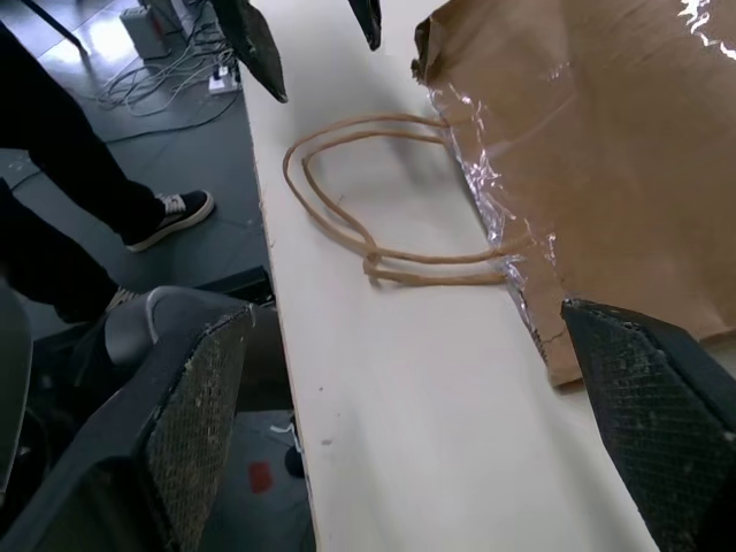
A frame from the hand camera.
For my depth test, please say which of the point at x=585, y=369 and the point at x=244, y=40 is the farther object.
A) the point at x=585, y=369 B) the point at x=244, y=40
B)
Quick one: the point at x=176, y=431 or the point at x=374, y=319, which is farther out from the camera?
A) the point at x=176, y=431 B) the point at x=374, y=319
B)
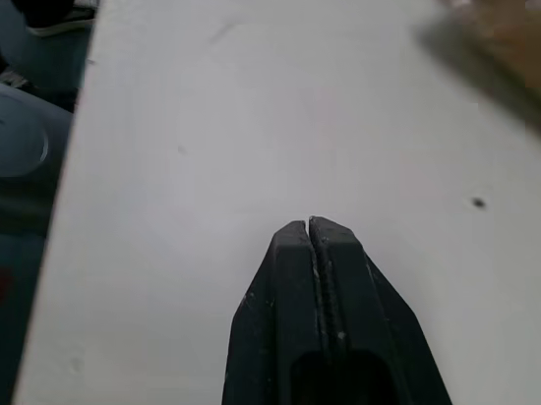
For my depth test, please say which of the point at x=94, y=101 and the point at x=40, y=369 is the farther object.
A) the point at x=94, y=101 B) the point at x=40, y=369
A)
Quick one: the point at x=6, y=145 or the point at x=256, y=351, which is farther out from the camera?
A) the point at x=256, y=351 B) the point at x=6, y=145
B)
